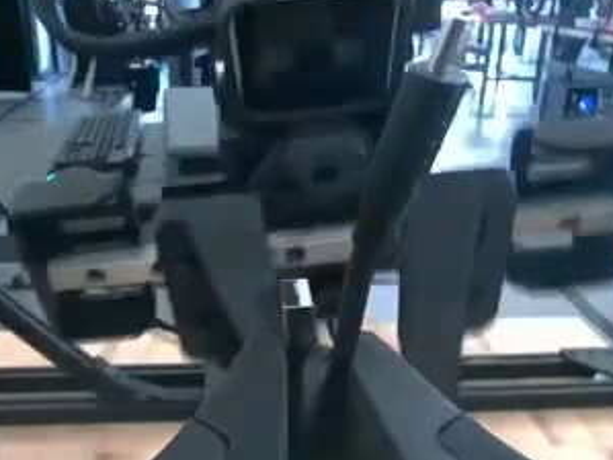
The image puts pixel (558, 101) at a depth of 501 centimetres.
Of pixel (138, 456) and pixel (497, 343), the more remote from the camera is pixel (497, 343).
The camera is separated from pixel (255, 161) by 20 centimetres.
Weighing pixel (532, 411) against pixel (80, 208) for camera distance, the nearer is pixel (80, 208).
The image puts pixel (230, 200) at a depth of 17 centimetres.
The straight-line distance between pixel (497, 343) and pixel (80, 208) is 67 centimetres.
